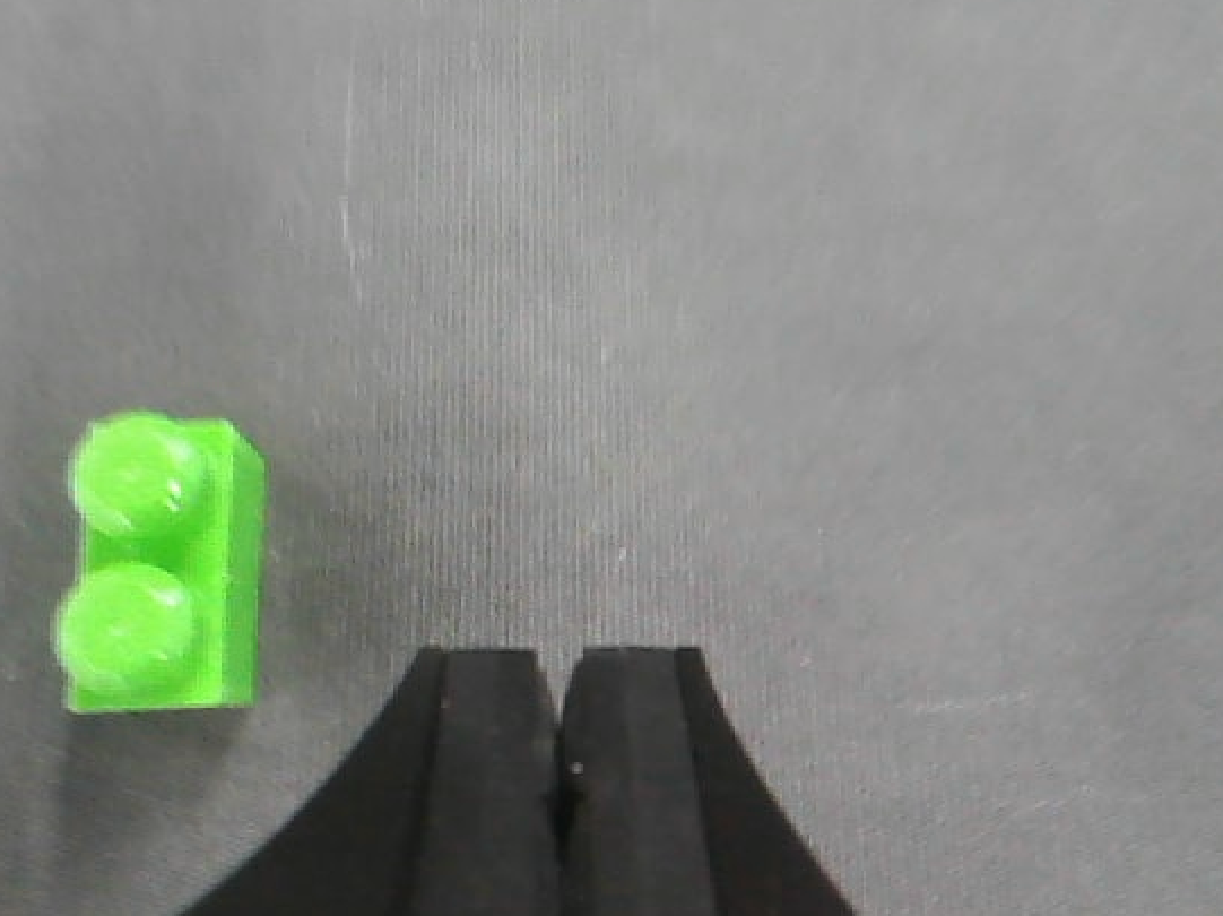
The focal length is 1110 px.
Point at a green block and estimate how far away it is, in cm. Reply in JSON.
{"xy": [154, 629], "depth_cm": 22.9}
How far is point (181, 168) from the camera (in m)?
0.304
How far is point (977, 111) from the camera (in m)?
0.318
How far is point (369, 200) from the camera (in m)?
0.303
